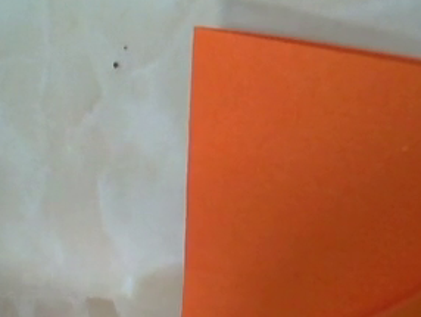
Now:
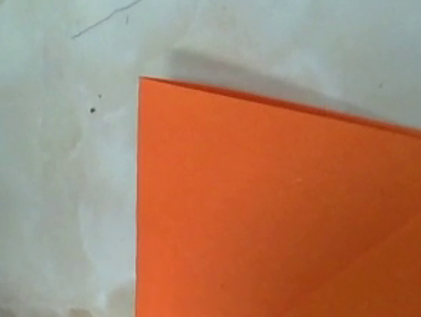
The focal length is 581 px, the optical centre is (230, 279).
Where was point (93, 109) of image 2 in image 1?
[116, 64]
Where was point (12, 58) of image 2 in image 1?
[6, 5]
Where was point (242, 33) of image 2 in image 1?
out of view
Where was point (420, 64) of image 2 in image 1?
out of view
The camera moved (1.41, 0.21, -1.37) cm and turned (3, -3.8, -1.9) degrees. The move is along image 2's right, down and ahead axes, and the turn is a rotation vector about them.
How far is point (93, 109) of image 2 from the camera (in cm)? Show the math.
Match in image 1: (116, 64)
Lens distortion: small
With the camera's turn undone = (116, 64) rotated by (-3, 3.8, 1.9) degrees = (164, 97)
Shift in x = 164 − 93 = 71 px
Pixels from centre = 164 − 230 = -66 px
Depth = (focal length × move right − pixels from centre × move ahead) / shift = (581 × 1.41 − (-66) × (-1.37)) / 71 = (819.21 − 90.42) / 71 = 728.79 / 71 = 10.3 cm
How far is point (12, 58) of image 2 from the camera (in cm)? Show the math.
Match in image 1: (6, 5)
Lens distortion: small
With the camera's turn undone = (6, 5) rotated by (-3, 3.8, 1.9) degrees = (62, 41)
Shift in x = 62 − 12 = 50 px
Pixels from centre = 62 − 230 = -168 px
Depth = (focal length × move right − pixels from centre × move ahead) / shift = (581 × 1.41 − (-168) × (-1.37)) / 50 = (819.21 − 230.16) / 50 = 589.05 / 50 = 11.8 cm
